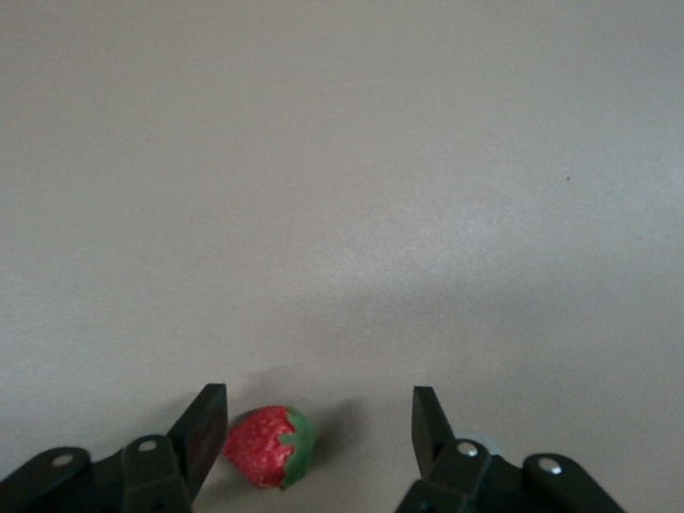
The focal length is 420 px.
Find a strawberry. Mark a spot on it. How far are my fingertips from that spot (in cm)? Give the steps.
Where the fingertips would meet: at (319, 417), depth ~ 16.4 cm
Strawberry: at (267, 447), depth ~ 15.5 cm
Forward = object depth - fingertip depth = 15.5 - 16.4 = -0.9 cm
Right of the fingertips ~ -1.9 cm
Down from the fingertips ~ 0.8 cm
Total distance = sqrt(forward**2 + right**2 + down**2) = sqrt((-0.9)**2 + (-1.9)**2 + 0.8**2) = 2.2 cm
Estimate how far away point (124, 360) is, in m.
0.169
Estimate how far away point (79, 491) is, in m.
0.100
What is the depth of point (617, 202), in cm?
24.1
